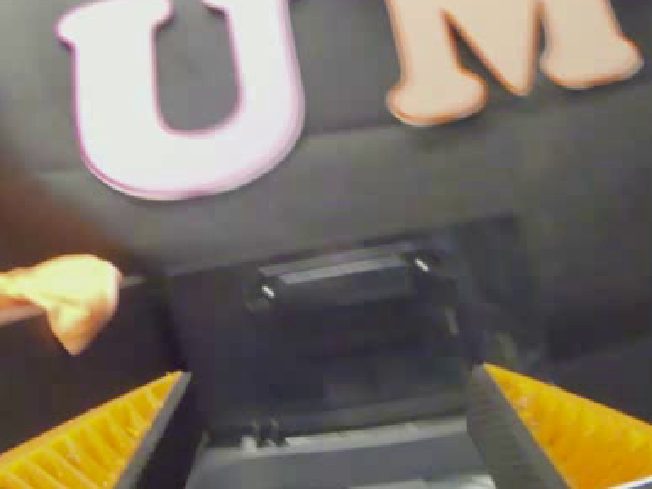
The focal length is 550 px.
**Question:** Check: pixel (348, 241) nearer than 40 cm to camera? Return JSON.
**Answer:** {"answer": false}

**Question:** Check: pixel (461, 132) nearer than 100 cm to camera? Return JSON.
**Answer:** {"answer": true}

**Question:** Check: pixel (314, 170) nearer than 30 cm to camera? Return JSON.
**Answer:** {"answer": false}

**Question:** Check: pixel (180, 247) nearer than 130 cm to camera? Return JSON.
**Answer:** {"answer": true}

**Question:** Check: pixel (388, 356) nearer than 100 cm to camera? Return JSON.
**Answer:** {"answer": true}

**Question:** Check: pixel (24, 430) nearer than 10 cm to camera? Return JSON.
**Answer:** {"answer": false}

